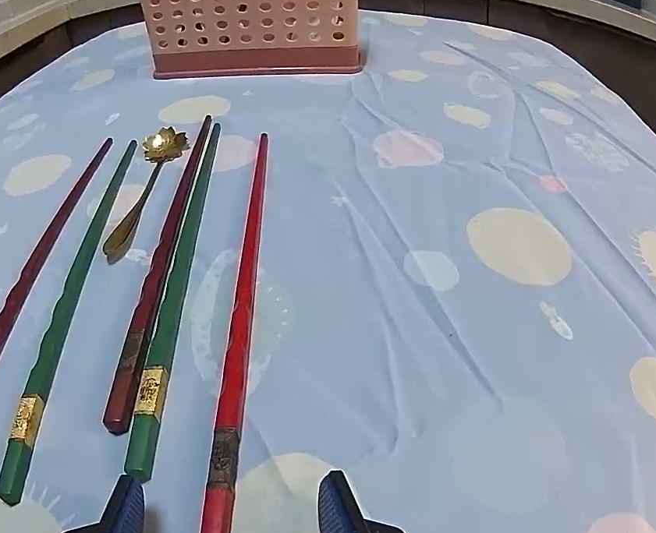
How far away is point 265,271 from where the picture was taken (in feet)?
0.641

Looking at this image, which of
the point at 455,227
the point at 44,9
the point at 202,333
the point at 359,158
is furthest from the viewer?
the point at 44,9

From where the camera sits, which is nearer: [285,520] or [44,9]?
[285,520]

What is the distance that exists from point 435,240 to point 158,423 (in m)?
0.140

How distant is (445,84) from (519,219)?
194 mm

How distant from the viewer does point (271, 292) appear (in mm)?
186

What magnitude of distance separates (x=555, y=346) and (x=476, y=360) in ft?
0.117

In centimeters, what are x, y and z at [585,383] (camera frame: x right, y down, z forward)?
(9.6, 3.7, 15.6)

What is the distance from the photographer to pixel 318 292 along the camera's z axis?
187 millimetres

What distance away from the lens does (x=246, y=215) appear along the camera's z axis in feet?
0.739

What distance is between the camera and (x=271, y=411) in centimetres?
14.5

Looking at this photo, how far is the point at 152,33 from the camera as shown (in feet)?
1.249

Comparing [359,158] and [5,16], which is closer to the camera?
[359,158]

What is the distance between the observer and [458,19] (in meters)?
0.810

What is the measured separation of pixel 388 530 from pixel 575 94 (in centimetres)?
45.0

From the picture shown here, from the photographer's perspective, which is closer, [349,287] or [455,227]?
[349,287]

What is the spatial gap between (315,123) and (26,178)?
0.193m

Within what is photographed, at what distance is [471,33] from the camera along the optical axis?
0.529m

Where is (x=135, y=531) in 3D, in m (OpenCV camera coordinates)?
(-0.045, 0.062, 0.096)

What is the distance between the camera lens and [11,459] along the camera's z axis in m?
0.121

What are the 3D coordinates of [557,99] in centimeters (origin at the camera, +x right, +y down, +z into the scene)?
(20.8, -15.7, 38.1)

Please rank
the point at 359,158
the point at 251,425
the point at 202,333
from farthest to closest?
the point at 359,158, the point at 202,333, the point at 251,425

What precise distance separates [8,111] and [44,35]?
47.9 centimetres
